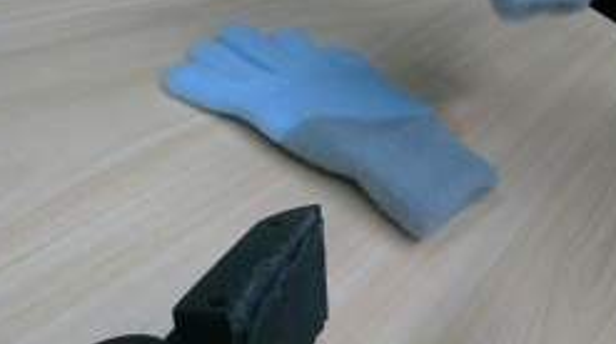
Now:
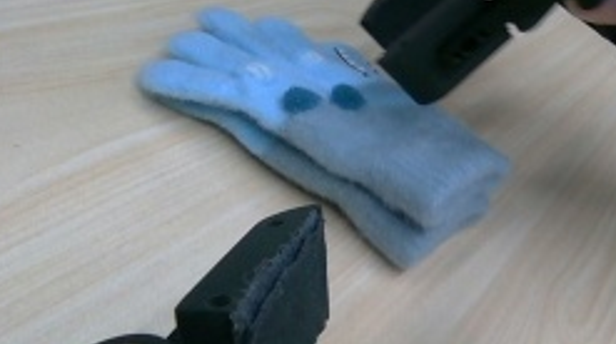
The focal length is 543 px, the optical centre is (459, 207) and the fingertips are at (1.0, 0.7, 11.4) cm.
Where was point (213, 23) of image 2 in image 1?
[229, 38]
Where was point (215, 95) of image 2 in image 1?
[235, 93]
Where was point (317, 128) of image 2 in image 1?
[330, 132]
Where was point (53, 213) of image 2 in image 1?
[96, 204]
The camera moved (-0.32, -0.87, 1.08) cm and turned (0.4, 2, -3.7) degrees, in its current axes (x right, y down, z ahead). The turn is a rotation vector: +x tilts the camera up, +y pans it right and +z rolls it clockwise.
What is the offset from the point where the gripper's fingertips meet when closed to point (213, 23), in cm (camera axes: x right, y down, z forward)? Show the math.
In image 1: (229, 38)
Lens distortion: small
Corrected for the turn = (229, 38) rotated by (-0.4, -2, 3.7) degrees = (218, 24)
Disparity in x = 218 - 213 = 5 px, too small to triangulate
Depth ~ 22.2 cm
Right of the camera = (x - centre x) * depth / focal length = (213 - 459) * 22.2 / 543 = -10.1 cm
Down from the camera = (y - centre y) * depth / focal length = (23 - 207) * 22.2 / 543 = -7.5 cm
Offset = (right, down, depth) - fingertips = (-10.1, -7.5, 22.2) - (1.0, 0.7, 11.4) = (-11.1, -8.2, 10.8) cm
Between the fingers? no
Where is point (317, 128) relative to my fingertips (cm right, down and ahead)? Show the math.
In image 1: (330, 132)
Lens distortion: small
Corrected for the turn = (330, 132) rotated by (-0.4, -2, 3.7) degrees = (315, 126)
Disparity in x = 315 - 317 = -2 px, too small to triangulate
Depth ~ 18.5 cm
Right of the camera = (x - centre x) * depth / focal length = (317 - 459) * 18.5 / 543 = -4.8 cm
Down from the camera = (y - centre y) * depth / focal length = (128 - 207) * 18.5 / 543 = -2.7 cm
Offset = (right, down, depth) - fingertips = (-4.8, -2.7, 18.5) - (1.0, 0.7, 11.4) = (-5.8, -3.4, 7.1) cm
Between the fingers? no
